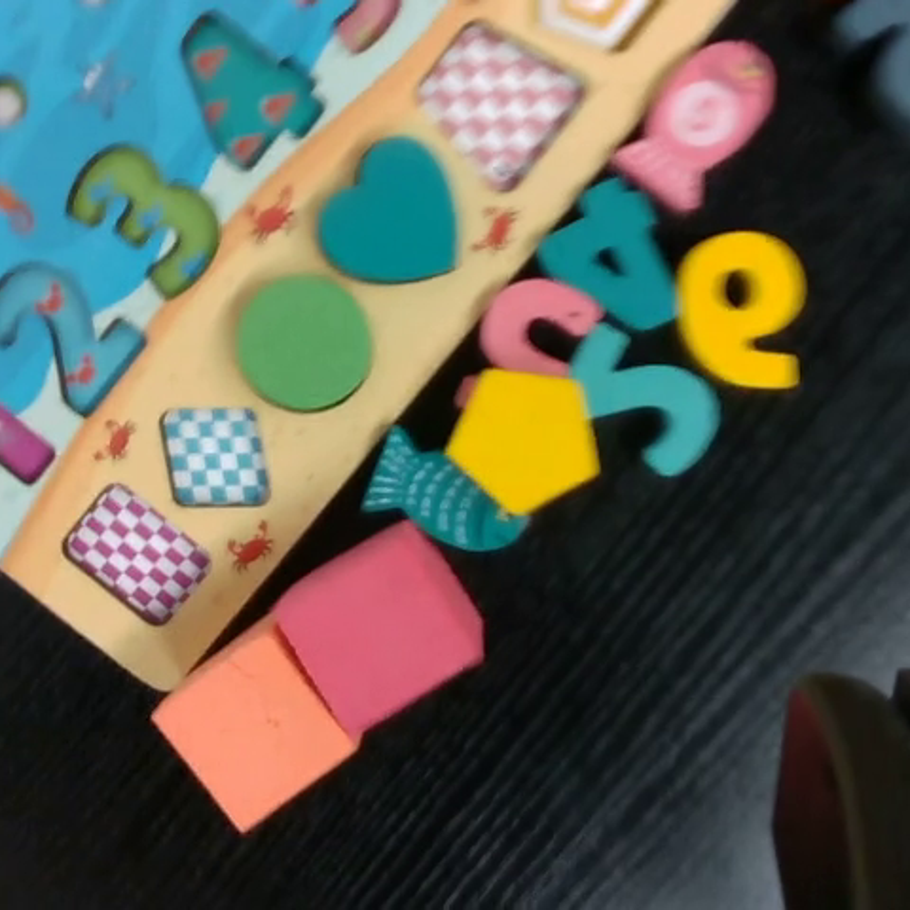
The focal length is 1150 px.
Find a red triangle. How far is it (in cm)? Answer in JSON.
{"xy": [207, 61], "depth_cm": 29.7}
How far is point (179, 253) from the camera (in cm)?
30.0
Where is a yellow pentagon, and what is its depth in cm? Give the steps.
Pixel: (522, 440)
Endpoints: (476, 386), (581, 485)
Apparent size = sqrt((581 - 476)^2 + (485 - 386)^2) = 144 px
Physical size ≈ 3.4 cm
Distance from the camera = focal length * physical size / apparent size = 1150 * 3.4 / 144 = 27.2 cm
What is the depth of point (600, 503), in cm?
29.0
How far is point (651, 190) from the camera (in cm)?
28.6
